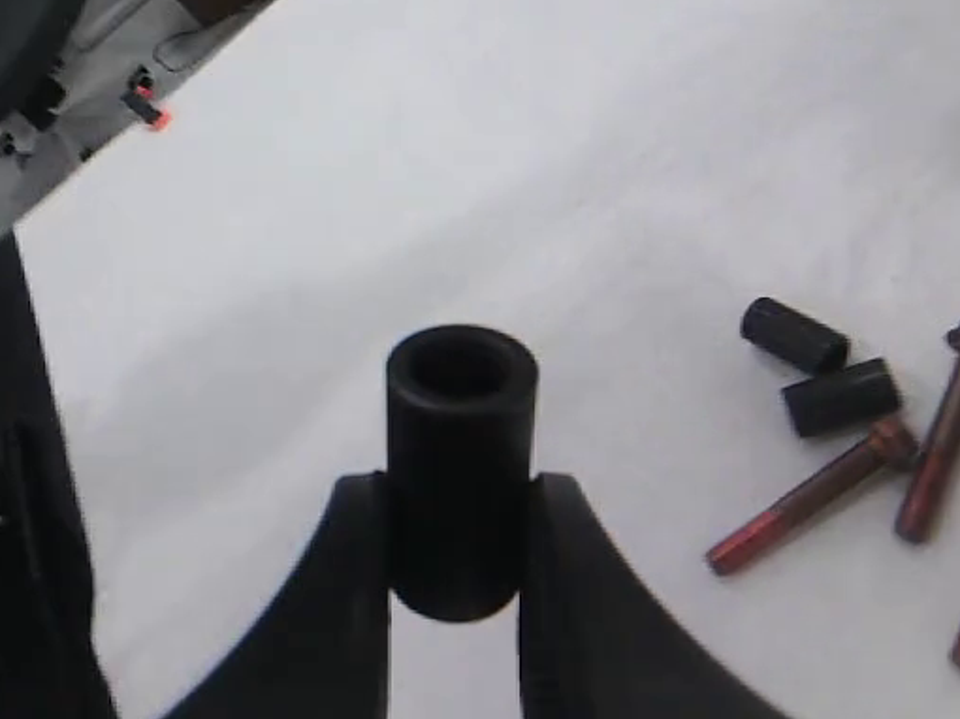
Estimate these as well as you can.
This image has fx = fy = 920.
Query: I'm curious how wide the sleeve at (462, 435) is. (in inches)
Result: The sleeve at (462, 435): about 0.7in.
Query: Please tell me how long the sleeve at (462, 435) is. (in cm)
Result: Probably 3.6cm.
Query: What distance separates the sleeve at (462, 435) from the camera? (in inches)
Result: That's 4.0in.
